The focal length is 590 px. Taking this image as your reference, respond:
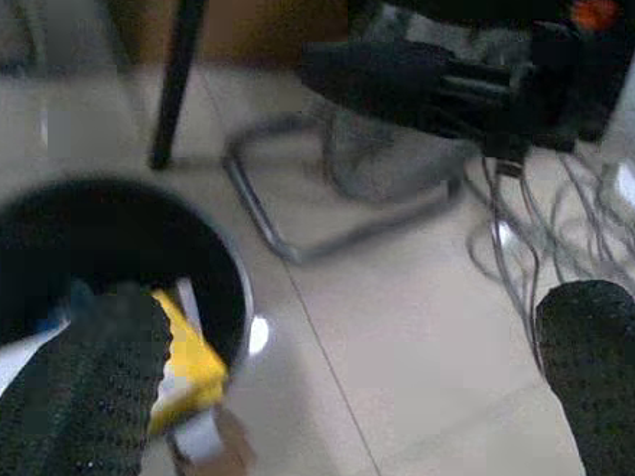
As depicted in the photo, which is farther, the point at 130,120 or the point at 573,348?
the point at 130,120

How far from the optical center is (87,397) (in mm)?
70

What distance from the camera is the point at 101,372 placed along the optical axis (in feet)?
0.245

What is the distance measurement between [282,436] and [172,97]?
0.451m

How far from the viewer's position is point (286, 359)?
799 millimetres

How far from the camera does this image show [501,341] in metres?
0.936

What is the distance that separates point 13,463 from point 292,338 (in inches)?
30.15

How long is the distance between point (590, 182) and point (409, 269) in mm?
494

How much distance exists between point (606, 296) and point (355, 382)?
75.3 cm

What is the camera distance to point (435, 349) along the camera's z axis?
0.887m

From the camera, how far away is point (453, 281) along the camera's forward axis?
0.951 metres

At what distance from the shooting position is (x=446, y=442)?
0.827m

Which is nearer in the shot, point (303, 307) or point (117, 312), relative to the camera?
point (117, 312)

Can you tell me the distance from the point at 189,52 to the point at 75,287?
297mm

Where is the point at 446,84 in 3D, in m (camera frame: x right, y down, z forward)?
(0.041, -0.049, 0.191)

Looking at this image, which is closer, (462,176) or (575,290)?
(575,290)

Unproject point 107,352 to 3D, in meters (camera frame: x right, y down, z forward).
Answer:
(-0.028, 0.015, 0.077)

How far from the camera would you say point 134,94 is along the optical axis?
35.35 inches

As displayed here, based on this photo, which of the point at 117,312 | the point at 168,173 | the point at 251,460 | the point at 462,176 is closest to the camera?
the point at 117,312

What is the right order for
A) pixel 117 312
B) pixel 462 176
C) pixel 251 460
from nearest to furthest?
pixel 117 312, pixel 251 460, pixel 462 176

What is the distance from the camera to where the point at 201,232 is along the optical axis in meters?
0.584

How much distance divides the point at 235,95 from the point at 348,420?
53.2 centimetres

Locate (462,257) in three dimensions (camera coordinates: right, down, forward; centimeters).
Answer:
(23.9, 3.3, 97.8)
